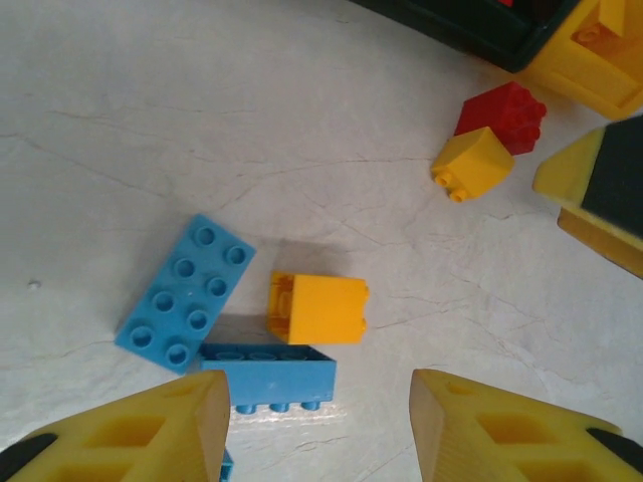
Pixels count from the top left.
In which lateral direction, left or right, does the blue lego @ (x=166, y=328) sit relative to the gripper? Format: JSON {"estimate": "left"}
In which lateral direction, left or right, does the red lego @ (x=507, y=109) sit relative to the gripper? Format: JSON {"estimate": "right"}
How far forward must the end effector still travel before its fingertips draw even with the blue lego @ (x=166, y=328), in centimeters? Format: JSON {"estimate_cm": 6}
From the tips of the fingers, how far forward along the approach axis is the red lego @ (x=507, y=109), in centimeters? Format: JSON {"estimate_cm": 17}
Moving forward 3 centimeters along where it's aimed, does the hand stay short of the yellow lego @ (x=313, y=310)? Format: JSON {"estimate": true}
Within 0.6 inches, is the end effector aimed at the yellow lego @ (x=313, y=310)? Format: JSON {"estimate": false}
